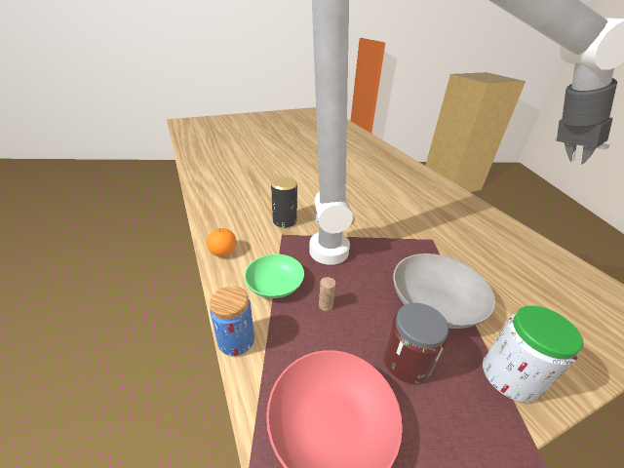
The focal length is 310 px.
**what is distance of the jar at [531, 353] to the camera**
About 42.3 cm.

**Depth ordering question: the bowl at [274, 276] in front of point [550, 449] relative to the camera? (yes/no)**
Yes.

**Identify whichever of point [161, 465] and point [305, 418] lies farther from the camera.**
Point [161, 465].

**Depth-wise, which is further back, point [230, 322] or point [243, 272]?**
Point [243, 272].

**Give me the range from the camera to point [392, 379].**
About 50.2 cm.

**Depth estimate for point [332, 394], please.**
About 47.5 cm.

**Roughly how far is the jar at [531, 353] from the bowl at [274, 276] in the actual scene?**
About 46.3 cm.

